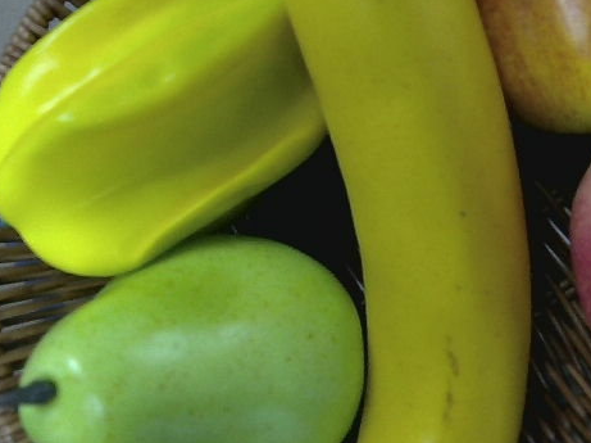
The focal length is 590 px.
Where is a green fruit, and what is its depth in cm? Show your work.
Location: (205, 375)
Edge pixels: (54, 327), (358, 403)
Size in the image = sqrt((358 - 54)**2 + (403 - 327)**2) = 313 px
Real size ~ 7.4 cm
Depth = focal length * real size / size in the image = 590 * 7.4 / 313 = 13.9 cm
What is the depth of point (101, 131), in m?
0.133
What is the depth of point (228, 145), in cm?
14.3
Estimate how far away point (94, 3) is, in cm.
14.5
